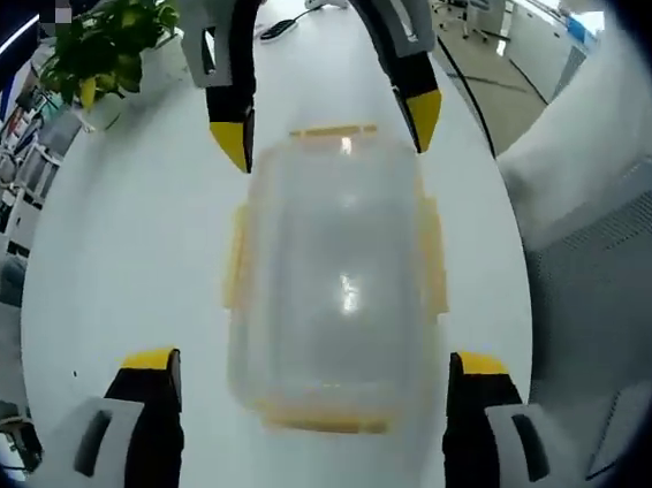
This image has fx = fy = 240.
camera-to-white table seen at (126, 266) distance: 230 millimetres.
sensor-to-spot at (165, 260) distance: 223 millimetres.
camera distance difference the spot at (134, 181) vs the spot at (294, 193): 56 millimetres.
the spot at (510, 178) depth from viewpoint: 208 millimetres.
more distant: the spot at (134, 200) or the spot at (437, 410): The spot at (134, 200).
